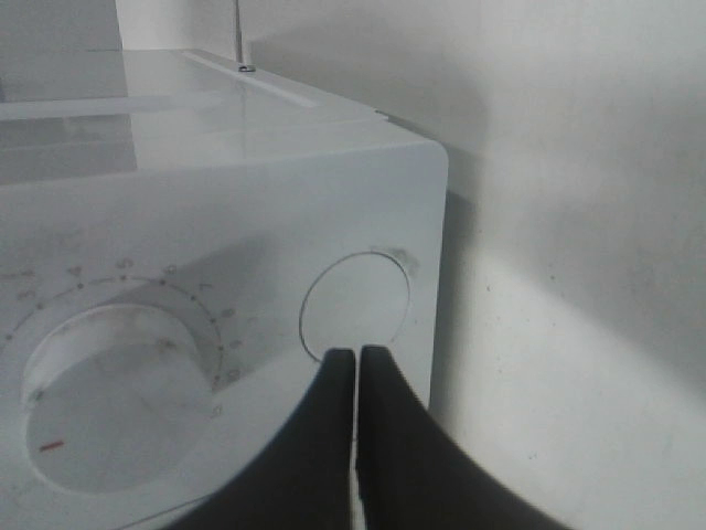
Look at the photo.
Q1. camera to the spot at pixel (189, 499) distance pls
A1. Approximately 0.151 m.

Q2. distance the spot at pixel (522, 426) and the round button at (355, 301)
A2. Somewhere around 0.066 m.

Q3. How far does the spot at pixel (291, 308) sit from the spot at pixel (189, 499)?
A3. About 0.060 m.

